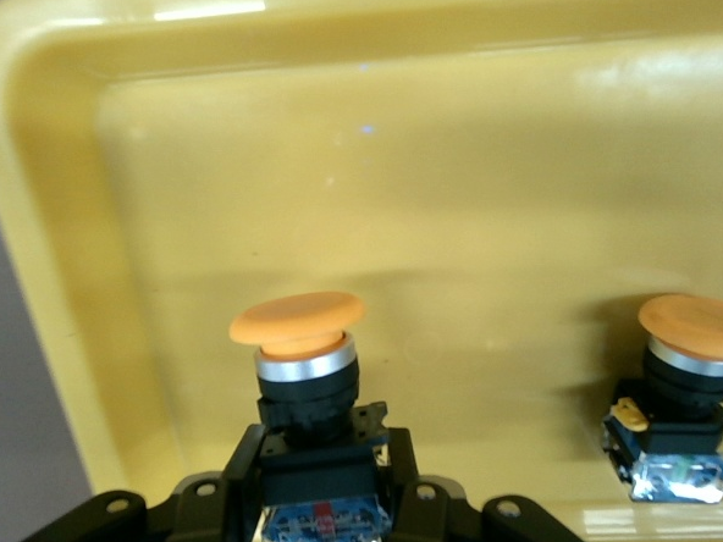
<question>Estimate the distance between the camera and the spot at (x=53, y=457).</question>
<answer>217 mm.</answer>
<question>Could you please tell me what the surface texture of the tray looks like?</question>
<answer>Smooth and slightly shiny</answer>
<question>Verify: the yellow button near (x=298, y=324) has smaller depth from the camera than the tray near (x=481, y=170).</question>
<answer>Yes.</answer>
<question>Is the spot at (x=464, y=454) farther from the camera than the spot at (x=634, y=414), or is it the other way around?</question>
<answer>The spot at (x=464, y=454).</answer>
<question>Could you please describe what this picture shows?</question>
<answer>A black gripper is around an orange-topped push button over a yellow tray, with another similar button to the right.</answer>
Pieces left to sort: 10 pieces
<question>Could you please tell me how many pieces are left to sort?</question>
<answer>There are 10 pieces left to sort.</answer>
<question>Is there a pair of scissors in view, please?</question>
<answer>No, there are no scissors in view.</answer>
